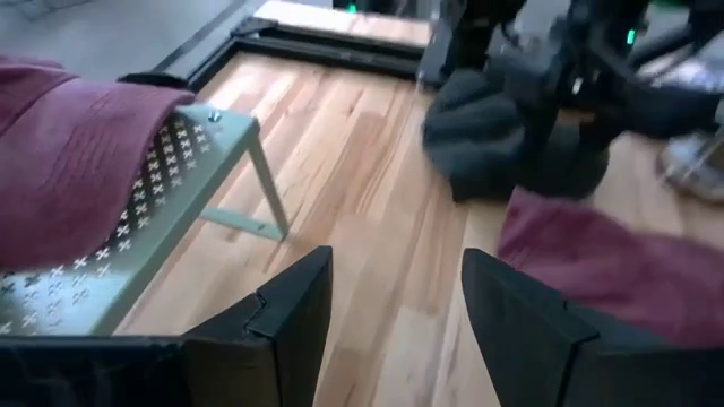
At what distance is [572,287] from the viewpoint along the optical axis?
0.995ft

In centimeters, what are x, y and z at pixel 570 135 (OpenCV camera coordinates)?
(20.8, -7.2, 36.7)

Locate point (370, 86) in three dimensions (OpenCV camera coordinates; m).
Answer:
(0.009, -0.180, 0.548)

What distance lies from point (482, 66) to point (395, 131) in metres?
0.156

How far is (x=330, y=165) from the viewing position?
44.7cm

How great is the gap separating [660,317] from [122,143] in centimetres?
37.6

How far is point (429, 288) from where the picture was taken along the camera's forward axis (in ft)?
1.137

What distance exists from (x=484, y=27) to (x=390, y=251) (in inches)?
12.64

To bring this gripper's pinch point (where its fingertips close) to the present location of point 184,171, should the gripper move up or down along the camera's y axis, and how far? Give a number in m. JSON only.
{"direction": "up", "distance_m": 0.042}

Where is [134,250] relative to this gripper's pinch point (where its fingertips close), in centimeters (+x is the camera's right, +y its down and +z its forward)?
(-13.5, 0.5, 8.8)

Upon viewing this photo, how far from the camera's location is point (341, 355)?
0.309 metres

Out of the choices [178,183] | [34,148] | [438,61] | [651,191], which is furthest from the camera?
[438,61]

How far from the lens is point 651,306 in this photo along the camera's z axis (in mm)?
281

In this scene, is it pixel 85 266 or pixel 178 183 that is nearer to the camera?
pixel 85 266

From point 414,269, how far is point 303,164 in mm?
189

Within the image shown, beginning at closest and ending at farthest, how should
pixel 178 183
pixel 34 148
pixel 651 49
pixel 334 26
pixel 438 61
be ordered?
1. pixel 34 148
2. pixel 178 183
3. pixel 651 49
4. pixel 438 61
5. pixel 334 26

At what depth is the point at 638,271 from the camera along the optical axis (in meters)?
0.301

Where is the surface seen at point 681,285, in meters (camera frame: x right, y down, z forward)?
(0.255, 0.064, 0.291)

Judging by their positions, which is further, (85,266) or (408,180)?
(408,180)

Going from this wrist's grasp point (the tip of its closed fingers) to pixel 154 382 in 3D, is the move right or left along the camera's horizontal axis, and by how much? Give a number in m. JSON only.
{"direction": "left", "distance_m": 0.030}

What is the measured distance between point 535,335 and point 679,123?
0.285m

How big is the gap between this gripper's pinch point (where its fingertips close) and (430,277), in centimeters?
25.4

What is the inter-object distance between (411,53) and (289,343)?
0.585 metres

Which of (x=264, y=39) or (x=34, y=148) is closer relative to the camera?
(x=34, y=148)

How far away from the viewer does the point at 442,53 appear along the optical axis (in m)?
0.543

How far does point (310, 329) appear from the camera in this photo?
8.0cm

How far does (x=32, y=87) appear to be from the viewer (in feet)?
0.661
